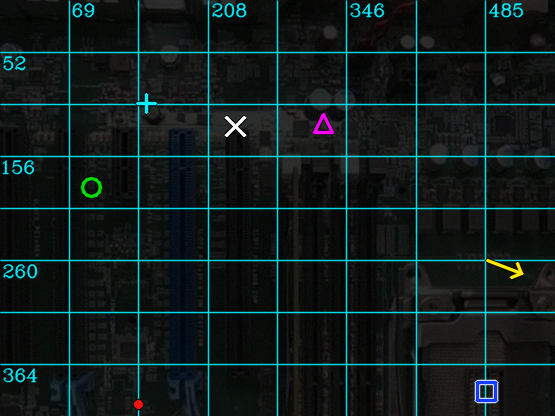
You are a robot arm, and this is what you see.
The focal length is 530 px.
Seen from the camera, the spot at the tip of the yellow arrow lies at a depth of 20.8 centimetres.
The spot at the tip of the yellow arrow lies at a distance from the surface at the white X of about 12.5 centimetres.
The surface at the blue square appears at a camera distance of 20.1 centimetres.
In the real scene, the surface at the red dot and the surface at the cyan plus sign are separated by 11.3 centimetres, point to point.
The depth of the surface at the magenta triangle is 20.7 centimetres.
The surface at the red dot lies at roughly 19.1 centimetres from the camera.
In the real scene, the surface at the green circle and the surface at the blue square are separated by 16.9 centimetres, point to point.
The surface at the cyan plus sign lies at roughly 20.2 centimetres from the camera.
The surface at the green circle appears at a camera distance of 19.7 centimetres.
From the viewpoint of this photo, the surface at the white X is 20.4 centimetres away.
